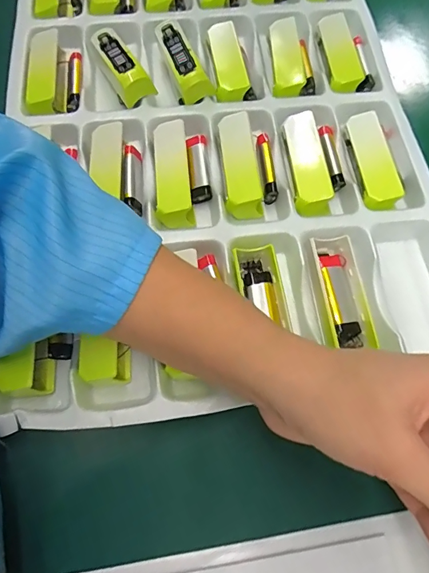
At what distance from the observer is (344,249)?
11.16 inches

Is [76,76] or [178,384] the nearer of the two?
[178,384]

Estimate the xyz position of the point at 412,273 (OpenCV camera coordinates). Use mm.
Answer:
(142, -10, 300)

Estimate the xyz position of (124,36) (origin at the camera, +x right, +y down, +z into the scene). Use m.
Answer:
(-0.081, -0.226, 0.370)

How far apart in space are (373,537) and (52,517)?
17.9 centimetres

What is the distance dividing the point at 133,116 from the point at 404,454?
288 mm

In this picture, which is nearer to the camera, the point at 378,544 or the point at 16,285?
the point at 16,285

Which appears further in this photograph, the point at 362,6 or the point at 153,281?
the point at 362,6

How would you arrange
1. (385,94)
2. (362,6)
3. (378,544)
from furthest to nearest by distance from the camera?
(362,6), (385,94), (378,544)

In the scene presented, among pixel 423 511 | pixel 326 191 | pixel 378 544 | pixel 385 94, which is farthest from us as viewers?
pixel 385 94

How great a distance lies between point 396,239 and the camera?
30.0 centimetres

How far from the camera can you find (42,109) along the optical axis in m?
0.328

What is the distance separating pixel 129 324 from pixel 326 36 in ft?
0.993

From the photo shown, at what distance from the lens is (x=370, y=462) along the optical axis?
177mm

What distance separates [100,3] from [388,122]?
269mm

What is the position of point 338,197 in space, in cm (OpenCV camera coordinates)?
(9.4, -6.7, 31.2)

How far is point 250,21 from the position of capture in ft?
1.176

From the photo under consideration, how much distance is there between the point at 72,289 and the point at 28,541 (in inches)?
5.79

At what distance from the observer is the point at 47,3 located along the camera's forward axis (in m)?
0.360

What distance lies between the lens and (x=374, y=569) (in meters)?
0.233

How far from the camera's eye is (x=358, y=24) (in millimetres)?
364

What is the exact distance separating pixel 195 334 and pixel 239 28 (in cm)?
30.8

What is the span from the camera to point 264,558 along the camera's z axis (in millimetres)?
235
